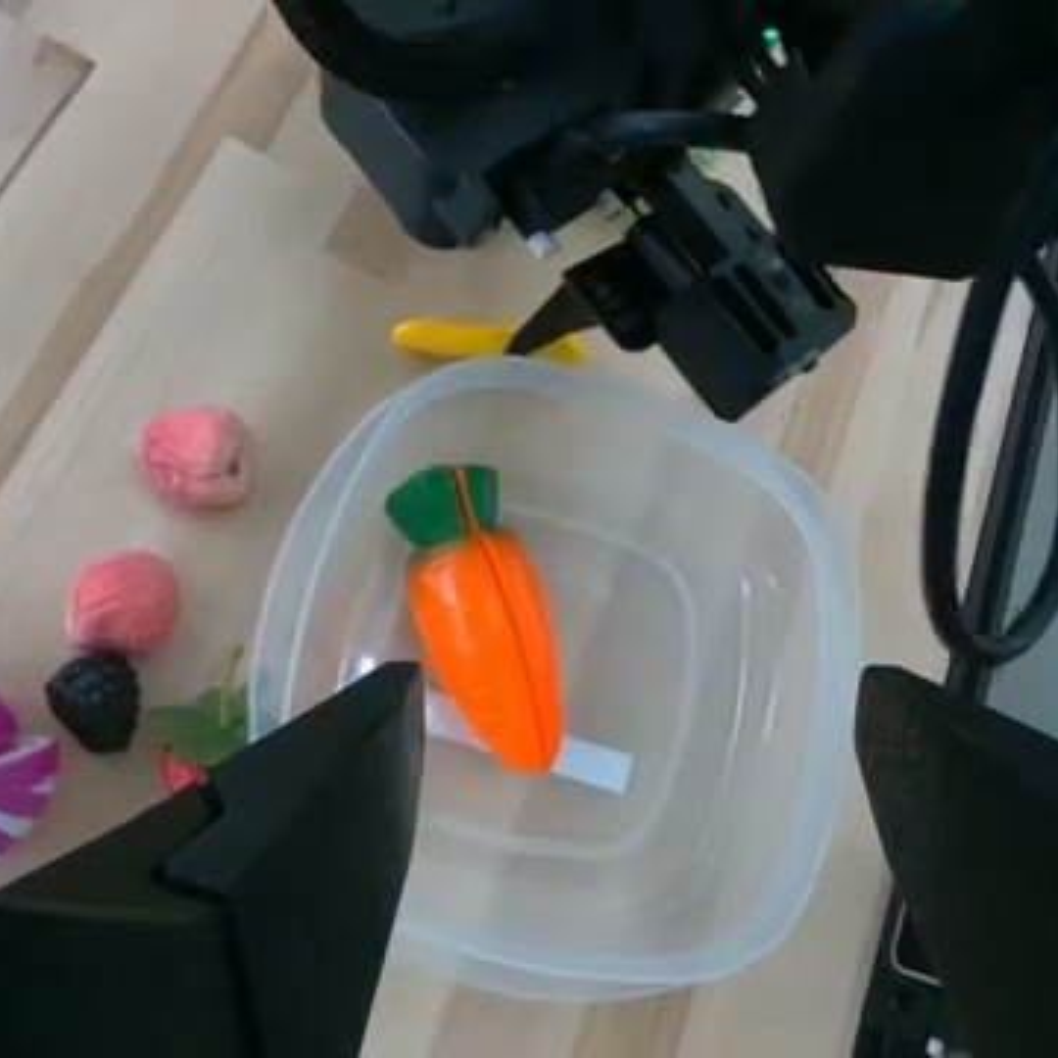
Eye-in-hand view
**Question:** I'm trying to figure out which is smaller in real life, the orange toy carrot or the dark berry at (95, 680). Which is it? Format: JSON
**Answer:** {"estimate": "dark berry"}

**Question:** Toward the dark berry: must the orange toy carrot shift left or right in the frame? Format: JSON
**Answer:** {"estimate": "left"}

